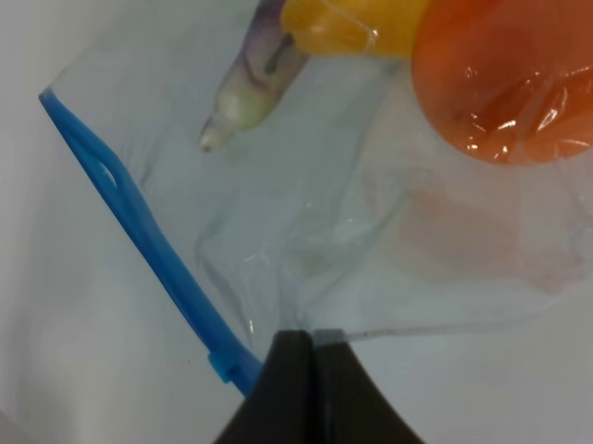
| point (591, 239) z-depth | 248 mm. |
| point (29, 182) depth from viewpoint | 522 mm. |
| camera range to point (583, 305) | 253 mm. |
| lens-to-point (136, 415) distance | 427 mm. |
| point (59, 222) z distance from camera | 489 mm. |
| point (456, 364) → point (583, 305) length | 66 mm. |
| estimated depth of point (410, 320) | 299 mm. |
